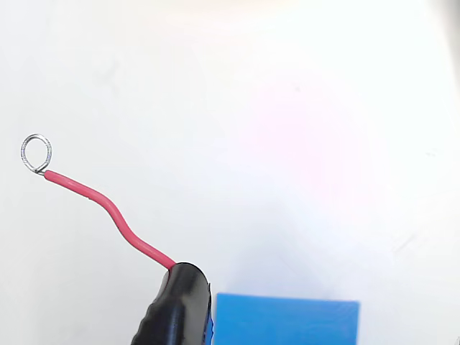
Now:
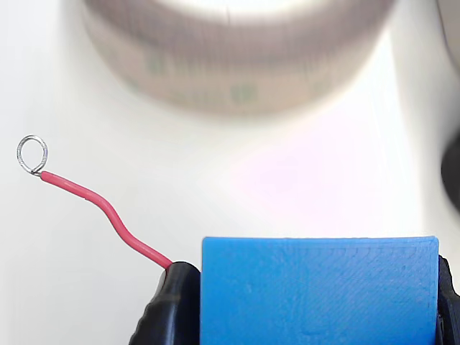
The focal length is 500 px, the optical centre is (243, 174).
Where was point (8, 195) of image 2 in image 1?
[52, 52]
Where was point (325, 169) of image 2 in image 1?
[374, 33]
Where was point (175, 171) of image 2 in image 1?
[226, 24]
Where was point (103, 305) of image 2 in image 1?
[141, 152]
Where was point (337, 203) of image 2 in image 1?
[387, 63]
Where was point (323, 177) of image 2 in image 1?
[372, 39]
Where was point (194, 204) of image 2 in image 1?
[244, 54]
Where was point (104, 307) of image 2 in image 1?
[142, 155]
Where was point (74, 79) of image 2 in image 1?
out of view
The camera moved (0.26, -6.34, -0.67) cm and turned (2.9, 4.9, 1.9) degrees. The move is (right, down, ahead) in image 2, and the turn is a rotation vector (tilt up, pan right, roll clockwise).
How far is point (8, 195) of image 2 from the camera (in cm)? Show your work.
Match in image 1: (52, 52)
Lens distortion: too large to triangulate
Depth: about 24.6 cm
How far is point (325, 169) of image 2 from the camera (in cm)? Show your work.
Match in image 1: (374, 33)
Lens distortion: too large to triangulate
Depth: about 26.6 cm
